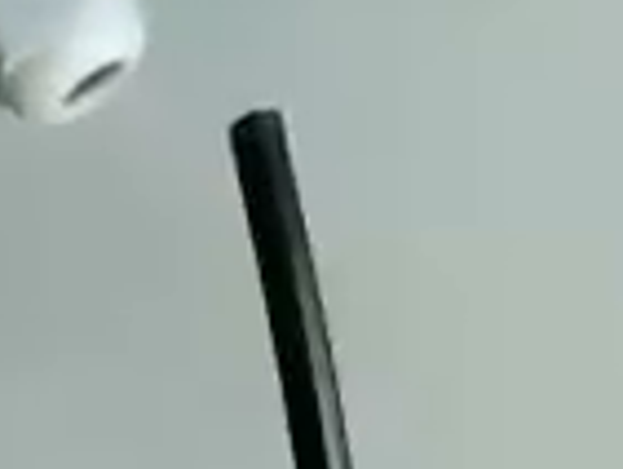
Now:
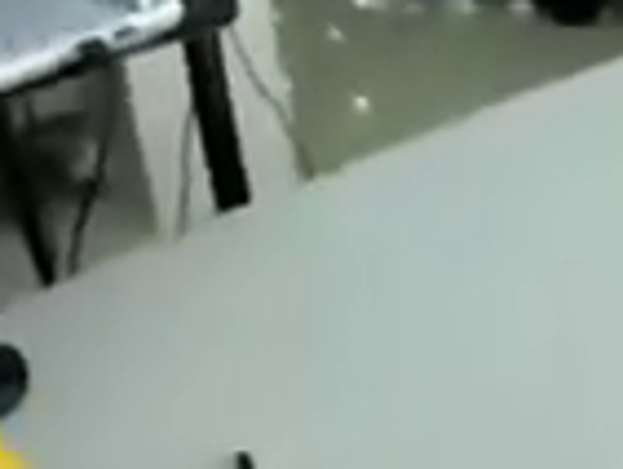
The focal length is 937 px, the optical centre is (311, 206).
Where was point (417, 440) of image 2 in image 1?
[307, 90]
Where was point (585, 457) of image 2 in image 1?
[460, 136]
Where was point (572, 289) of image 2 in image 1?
[482, 2]
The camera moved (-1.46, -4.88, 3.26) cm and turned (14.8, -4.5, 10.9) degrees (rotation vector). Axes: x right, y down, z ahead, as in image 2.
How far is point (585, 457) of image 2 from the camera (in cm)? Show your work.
In image 1: (460, 136)
Lens distortion: too large to triangulate
Depth by eye: about 39.1 cm
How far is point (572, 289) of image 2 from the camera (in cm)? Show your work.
In image 1: (482, 2)
Lens distortion: too large to triangulate
Depth by eye: about 51.2 cm
